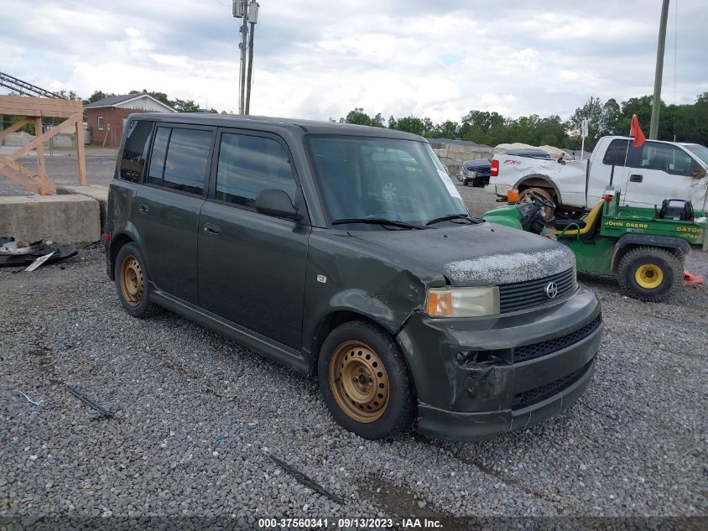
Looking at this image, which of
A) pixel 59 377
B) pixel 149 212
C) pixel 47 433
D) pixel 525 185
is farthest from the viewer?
pixel 525 185

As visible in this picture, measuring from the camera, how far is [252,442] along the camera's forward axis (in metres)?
3.57

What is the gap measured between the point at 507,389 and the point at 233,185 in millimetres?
2555

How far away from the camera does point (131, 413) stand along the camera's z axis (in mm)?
3868

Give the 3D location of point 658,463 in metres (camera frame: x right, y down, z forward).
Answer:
(1.91, 1.24, 3.57)

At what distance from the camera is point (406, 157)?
450 cm

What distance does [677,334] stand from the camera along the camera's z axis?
6.27 metres

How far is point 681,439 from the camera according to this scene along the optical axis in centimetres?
389

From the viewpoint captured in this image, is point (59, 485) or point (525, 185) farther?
point (525, 185)

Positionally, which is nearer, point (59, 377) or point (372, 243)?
point (372, 243)

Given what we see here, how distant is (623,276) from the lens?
7.70 meters

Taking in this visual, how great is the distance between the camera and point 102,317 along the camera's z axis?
5.76 m

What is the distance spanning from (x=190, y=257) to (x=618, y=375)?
12.5 ft

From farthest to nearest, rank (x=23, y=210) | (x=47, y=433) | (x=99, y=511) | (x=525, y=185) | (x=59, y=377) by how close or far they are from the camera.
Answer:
1. (x=525, y=185)
2. (x=23, y=210)
3. (x=59, y=377)
4. (x=47, y=433)
5. (x=99, y=511)

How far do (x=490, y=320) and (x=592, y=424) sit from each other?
1.44m

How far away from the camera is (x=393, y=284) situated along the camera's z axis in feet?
10.9

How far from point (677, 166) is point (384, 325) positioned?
10516mm

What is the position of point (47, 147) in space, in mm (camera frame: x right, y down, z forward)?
(-22500, -8678, 41924)

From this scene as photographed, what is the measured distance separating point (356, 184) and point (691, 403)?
314cm

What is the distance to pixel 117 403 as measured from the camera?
13.1 feet

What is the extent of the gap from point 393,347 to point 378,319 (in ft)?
0.63

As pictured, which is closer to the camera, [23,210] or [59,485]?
[59,485]

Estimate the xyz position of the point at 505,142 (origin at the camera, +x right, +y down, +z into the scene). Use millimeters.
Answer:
(20833, -16962, 78548)
